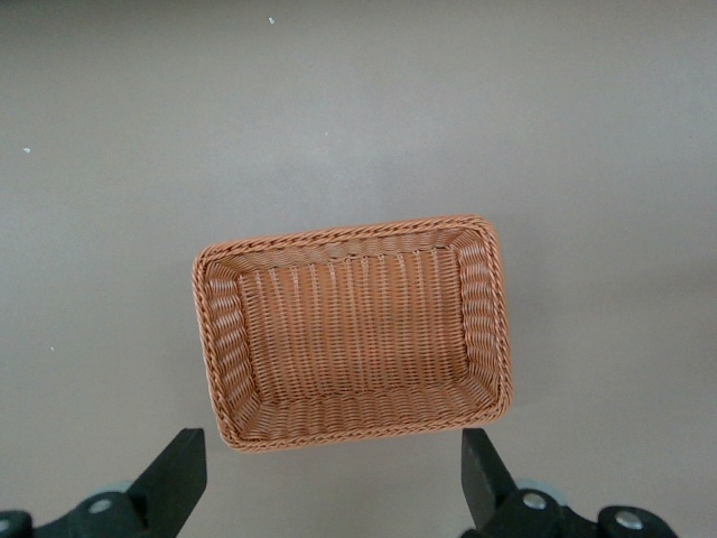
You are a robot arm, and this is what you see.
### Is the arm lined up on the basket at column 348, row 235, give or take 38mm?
no

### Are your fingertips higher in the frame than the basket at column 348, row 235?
no

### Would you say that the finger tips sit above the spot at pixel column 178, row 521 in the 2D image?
yes

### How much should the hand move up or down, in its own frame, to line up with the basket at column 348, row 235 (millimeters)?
up: 76mm

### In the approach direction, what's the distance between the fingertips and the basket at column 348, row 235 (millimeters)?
325mm

